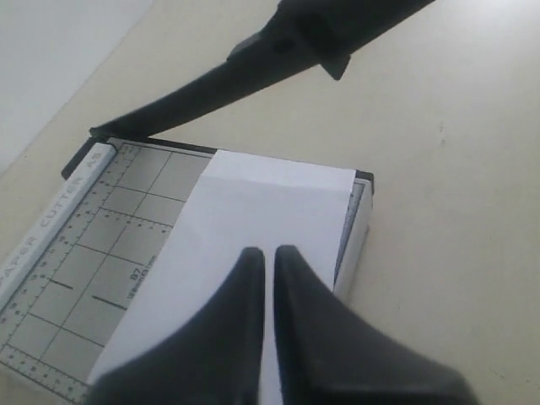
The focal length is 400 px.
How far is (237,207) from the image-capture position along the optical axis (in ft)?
0.907

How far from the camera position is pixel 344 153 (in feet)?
1.087

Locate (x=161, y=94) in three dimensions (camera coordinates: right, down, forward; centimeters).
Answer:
(-10.9, -9.6, 43.4)

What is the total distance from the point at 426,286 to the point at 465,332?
32 mm

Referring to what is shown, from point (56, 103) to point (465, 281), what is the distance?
43.8 cm

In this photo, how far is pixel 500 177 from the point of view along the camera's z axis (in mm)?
288

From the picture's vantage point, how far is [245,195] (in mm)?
281

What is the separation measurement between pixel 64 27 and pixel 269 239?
356mm

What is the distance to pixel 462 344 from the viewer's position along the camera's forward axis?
0.759 ft

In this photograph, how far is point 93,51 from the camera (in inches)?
19.15

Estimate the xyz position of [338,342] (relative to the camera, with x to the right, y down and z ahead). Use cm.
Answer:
(1.3, 2.7, 7.1)

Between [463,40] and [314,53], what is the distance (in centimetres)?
25.6

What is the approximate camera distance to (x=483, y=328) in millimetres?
234

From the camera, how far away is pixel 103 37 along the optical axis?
49.4 centimetres

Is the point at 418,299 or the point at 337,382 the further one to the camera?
the point at 418,299

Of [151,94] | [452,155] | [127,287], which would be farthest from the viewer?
[151,94]

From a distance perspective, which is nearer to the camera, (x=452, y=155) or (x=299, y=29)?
(x=299, y=29)
